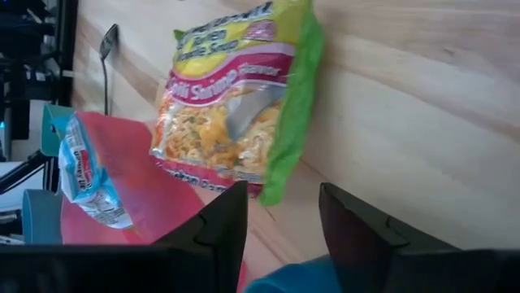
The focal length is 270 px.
<question>By how much should the gripper move forward to bring its tips level with the packet at [231, 124]?</question>
<answer>5 centimetres</answer>
<question>is the packet at [231, 124] left of the jaws</question>
<answer>yes</answer>
